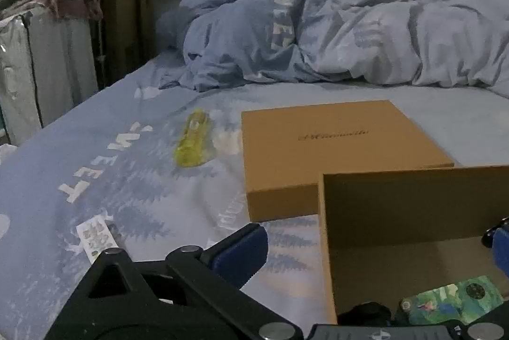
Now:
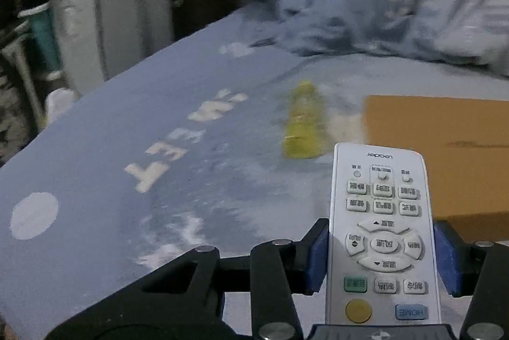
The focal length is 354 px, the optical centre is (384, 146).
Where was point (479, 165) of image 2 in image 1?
[325, 149]
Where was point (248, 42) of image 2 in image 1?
[157, 85]
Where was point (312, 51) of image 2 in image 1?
[208, 86]
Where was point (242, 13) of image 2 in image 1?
[155, 62]
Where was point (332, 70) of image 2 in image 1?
[223, 99]
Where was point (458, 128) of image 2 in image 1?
[313, 126]
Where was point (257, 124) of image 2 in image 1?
[158, 146]
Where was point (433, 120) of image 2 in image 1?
[293, 122]
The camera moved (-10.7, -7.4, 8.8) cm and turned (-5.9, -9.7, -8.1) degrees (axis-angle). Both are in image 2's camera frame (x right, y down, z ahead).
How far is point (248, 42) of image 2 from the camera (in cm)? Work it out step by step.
In image 1: (157, 85)
Lens distortion: too large to triangulate
Estimated depth ≈ 74.6 cm
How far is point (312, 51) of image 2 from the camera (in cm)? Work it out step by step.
In image 1: (208, 86)
Lens distortion: too large to triangulate
Estimated depth ≈ 71.7 cm
